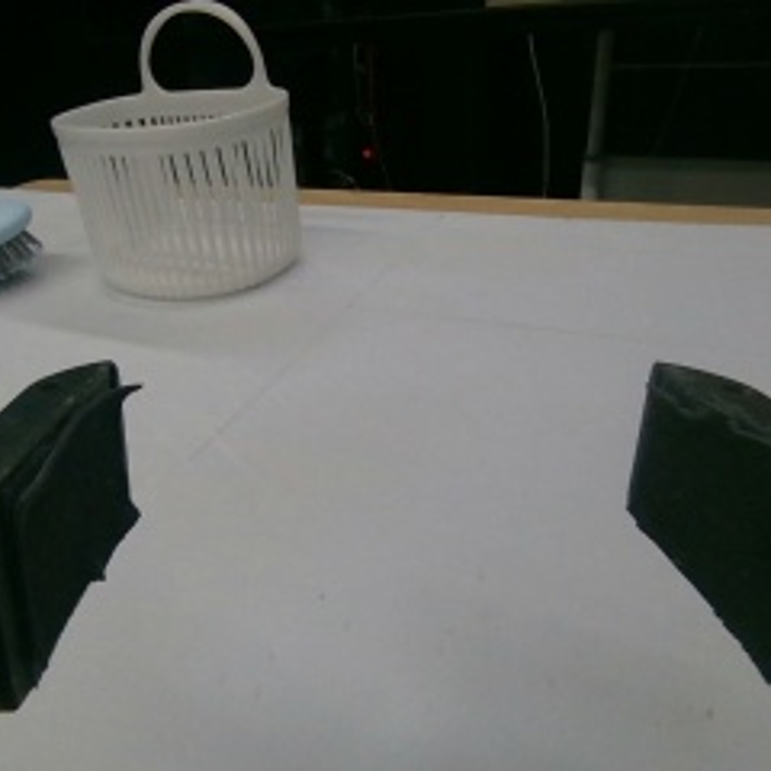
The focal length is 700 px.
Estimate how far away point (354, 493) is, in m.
0.234
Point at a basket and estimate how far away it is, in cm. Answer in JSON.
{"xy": [181, 168], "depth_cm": 34.0}
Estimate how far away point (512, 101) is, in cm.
153.3
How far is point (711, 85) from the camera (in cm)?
138.0
